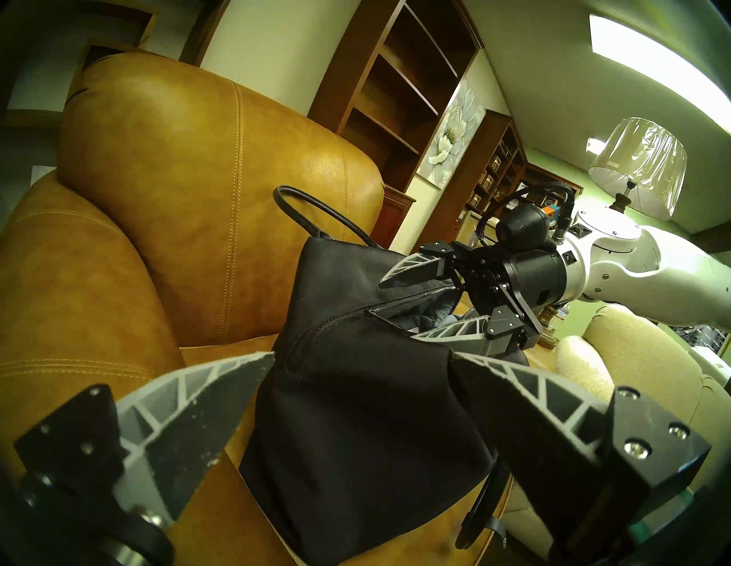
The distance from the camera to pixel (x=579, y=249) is 254 millimetres.
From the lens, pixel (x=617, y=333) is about 1068 millimetres away.
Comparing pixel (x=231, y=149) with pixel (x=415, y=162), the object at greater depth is pixel (x=415, y=162).
